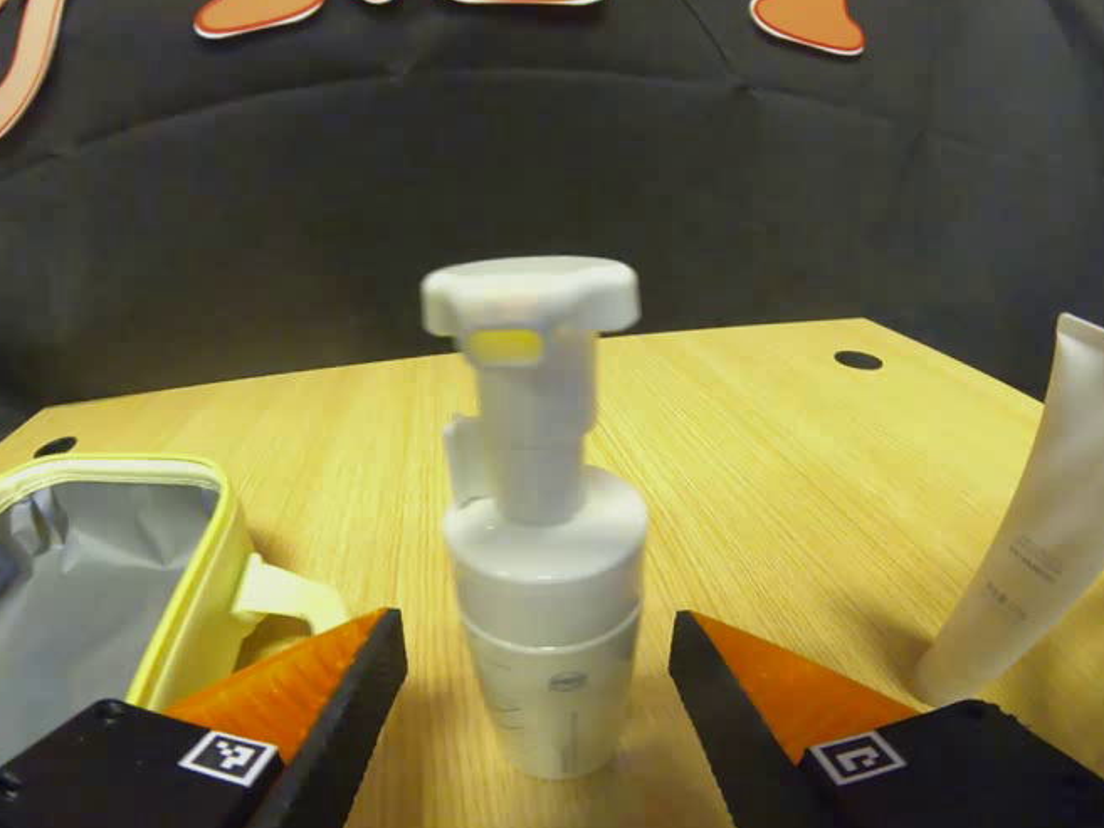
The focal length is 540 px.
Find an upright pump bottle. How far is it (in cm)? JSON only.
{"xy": [546, 580], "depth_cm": 9.8}
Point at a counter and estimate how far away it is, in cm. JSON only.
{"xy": [772, 481], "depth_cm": 32.8}
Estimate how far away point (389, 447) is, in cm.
39.1
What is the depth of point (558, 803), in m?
0.146
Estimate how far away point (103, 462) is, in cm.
25.0
